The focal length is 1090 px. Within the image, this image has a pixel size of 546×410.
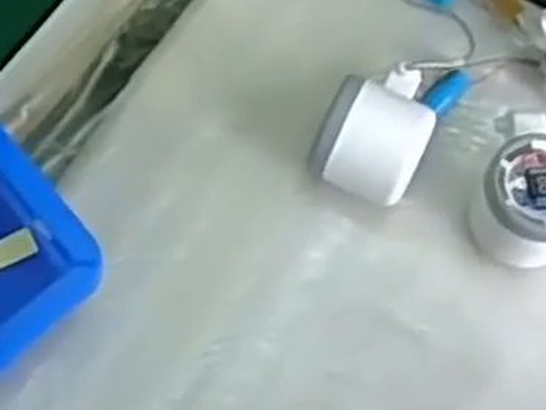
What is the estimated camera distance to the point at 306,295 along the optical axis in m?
0.597

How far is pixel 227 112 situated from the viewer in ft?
2.035

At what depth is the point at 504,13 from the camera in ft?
2.112

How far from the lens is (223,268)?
0.601 meters

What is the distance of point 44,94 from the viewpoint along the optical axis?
24.94 inches

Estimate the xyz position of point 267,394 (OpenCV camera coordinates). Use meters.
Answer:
(-0.004, 0.103, 0.595)

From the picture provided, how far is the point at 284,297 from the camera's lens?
0.598 metres

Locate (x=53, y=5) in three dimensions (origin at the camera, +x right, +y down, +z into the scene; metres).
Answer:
(-0.135, -0.122, 0.660)

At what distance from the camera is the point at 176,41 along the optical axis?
64.0 centimetres

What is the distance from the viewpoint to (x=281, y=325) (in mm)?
598

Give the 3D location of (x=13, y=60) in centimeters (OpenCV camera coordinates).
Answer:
(-15.5, -8.6, 64.3)

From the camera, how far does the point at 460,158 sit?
61.0cm
